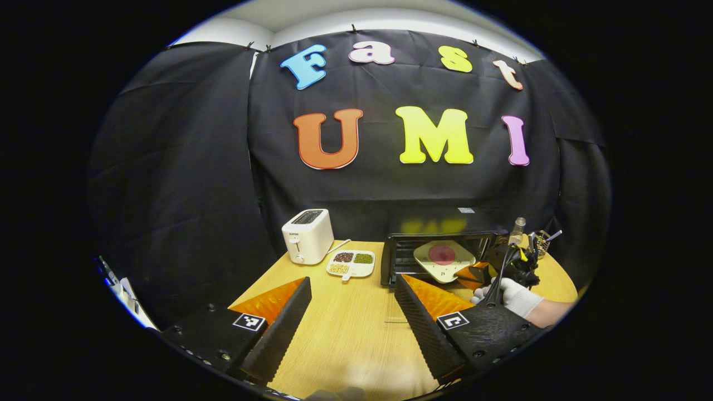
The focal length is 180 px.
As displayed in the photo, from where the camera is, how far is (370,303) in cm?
38.0

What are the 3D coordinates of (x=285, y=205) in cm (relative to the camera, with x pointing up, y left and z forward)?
(-1.0, 32.8, 80.4)

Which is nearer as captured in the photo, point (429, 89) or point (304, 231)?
point (304, 231)

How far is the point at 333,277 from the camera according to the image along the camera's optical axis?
0.489m

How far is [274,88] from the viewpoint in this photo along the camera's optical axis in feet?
2.034

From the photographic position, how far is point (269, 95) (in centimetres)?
62.2

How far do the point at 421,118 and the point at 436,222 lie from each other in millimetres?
514

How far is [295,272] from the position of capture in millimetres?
506

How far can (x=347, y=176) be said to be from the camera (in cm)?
72.0

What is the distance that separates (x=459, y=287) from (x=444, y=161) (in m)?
0.539

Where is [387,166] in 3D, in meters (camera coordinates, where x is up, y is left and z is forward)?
(0.172, -0.136, 0.691)

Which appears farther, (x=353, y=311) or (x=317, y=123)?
(x=317, y=123)

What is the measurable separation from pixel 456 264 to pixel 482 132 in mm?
662

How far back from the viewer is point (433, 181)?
0.671m

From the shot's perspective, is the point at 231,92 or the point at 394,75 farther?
the point at 394,75

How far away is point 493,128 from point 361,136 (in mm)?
639

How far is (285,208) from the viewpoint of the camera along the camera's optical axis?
31.82 inches

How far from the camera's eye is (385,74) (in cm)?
60.0

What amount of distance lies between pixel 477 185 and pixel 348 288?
2.236ft

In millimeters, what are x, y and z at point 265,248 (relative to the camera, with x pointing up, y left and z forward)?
(-250, 442, 784)

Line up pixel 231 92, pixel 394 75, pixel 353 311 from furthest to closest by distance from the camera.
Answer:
pixel 394 75 → pixel 231 92 → pixel 353 311

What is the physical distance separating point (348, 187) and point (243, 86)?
768mm

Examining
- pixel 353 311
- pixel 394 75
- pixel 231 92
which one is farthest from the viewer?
pixel 394 75
